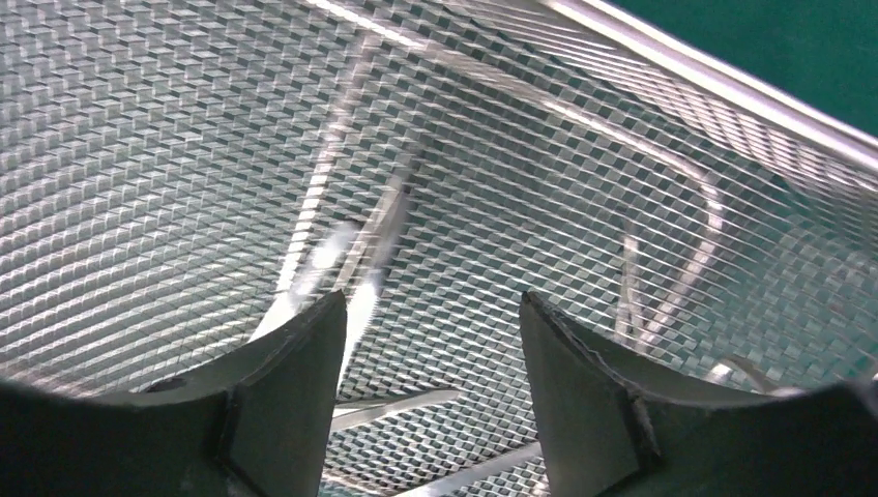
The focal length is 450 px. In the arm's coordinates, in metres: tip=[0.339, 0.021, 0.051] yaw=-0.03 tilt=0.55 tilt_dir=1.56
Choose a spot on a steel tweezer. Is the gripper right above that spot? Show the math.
Steel tweezer: pixel (362, 259)
Going straight down, the gripper lands at: (434, 259)
Error right in the image: about -0.030 m
Error up in the image: about 0.000 m
Image right, in the arm's axes = (cos(yaw), sin(yaw)) = (cos(-0.03), sin(-0.03)) = (1.000, -0.030)
Image up, in the arm's axes = (-sin(yaw), cos(yaw)) = (0.030, 1.000)
Move = error right * image right + error up * image up = -0.030 * (1.000, -0.030) + 0.000 * (0.030, 1.000) = (-0.030, 0.001) m
Target = tip + move = (0.339, 0.021) + (-0.030, 0.001) = (0.309, 0.022) m
Distance to move = sqrt((-0.030)^2 + 0.001^2) = 0.030 m
Lined up (within 0.02 m)? 0.030 >= 0.02, so no
